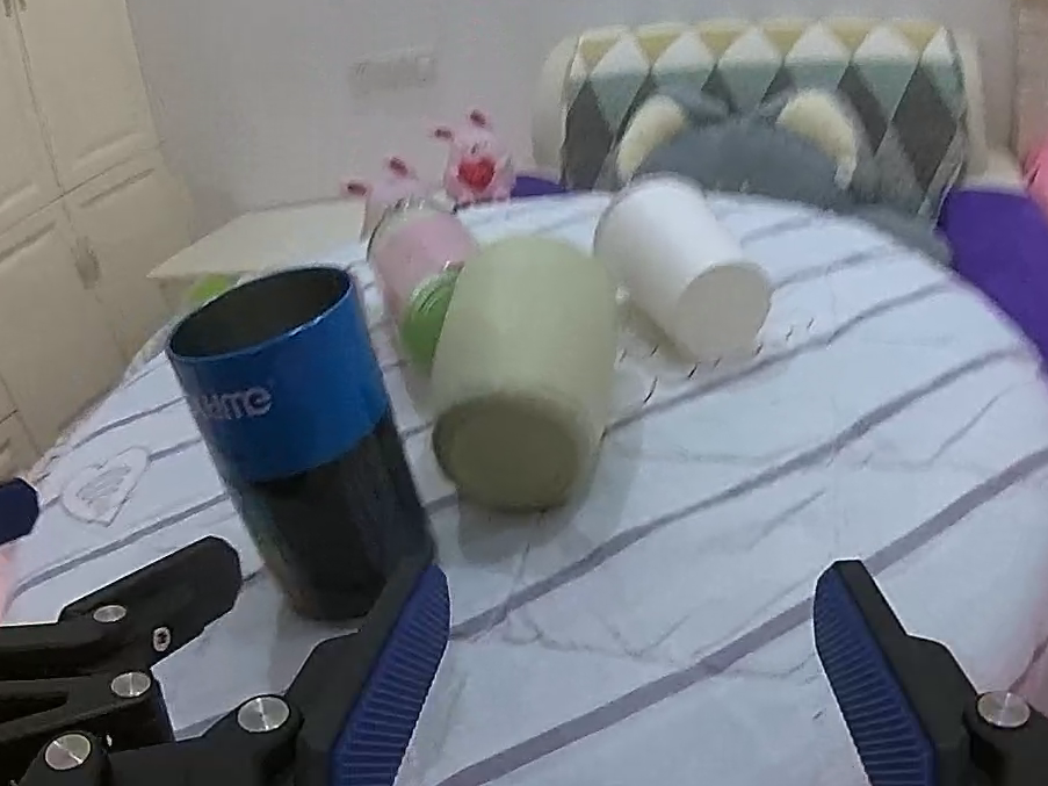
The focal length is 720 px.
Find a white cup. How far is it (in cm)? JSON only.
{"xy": [688, 272], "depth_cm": 32.4}
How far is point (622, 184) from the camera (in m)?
1.06
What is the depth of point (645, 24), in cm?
122.0
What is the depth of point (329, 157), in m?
1.61
